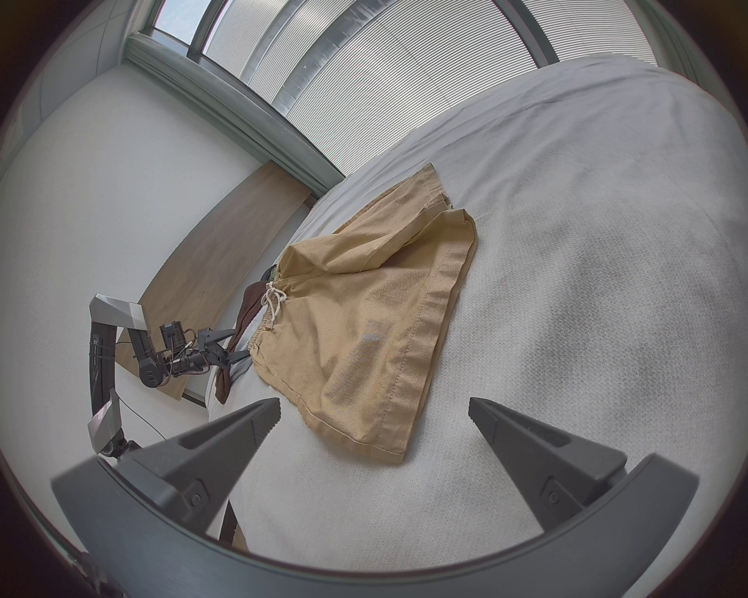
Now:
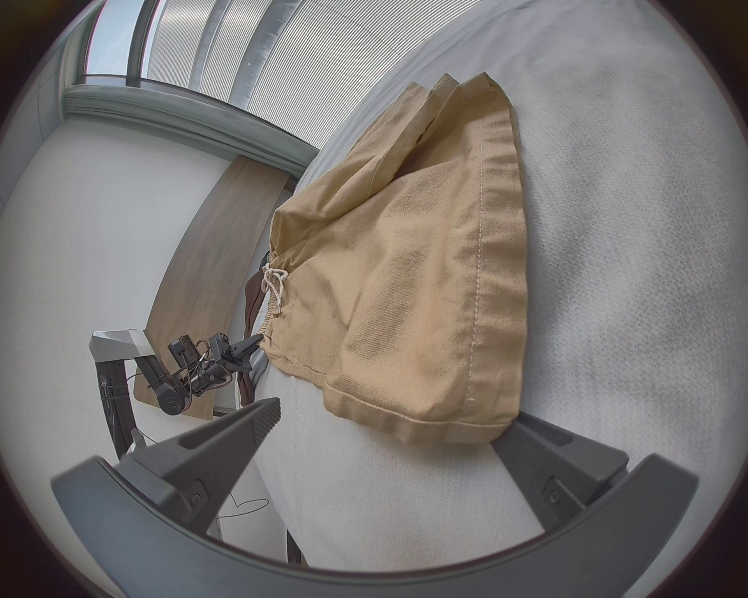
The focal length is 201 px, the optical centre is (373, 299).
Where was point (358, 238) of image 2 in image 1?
[346, 299]
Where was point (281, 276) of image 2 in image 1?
[280, 297]
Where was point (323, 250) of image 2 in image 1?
[320, 293]
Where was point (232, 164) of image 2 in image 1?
[262, 167]
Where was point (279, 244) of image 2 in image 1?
[285, 270]
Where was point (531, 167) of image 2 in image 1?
[460, 301]
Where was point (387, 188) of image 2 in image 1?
[375, 271]
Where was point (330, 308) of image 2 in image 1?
[314, 345]
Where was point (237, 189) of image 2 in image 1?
[261, 193]
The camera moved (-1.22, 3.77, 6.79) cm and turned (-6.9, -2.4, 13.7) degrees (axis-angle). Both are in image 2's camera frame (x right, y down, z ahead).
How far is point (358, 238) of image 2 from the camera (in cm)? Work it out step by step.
In image 1: (346, 299)
Lens distortion: small
With the camera's turn undone = (346, 299) rotated by (6.9, 2.4, -13.7) degrees = (352, 280)
Disparity in y = 280 - 238 = 42 px
Pixels from centre = 280 - 299 = -19 px
Depth = (focal length · move down - pixels from centre · move ahead) / disparity = (201 · 3.77 - (-19) · 6.79) / 42 = (757.77 - (-129.01)) / 42 = 886.78 / 42 = 21.1 cm
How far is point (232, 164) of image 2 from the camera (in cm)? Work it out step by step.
In image 1: (262, 167)
Lens distortion: too large to triangulate
Depth by eye ≈ 97.3 cm
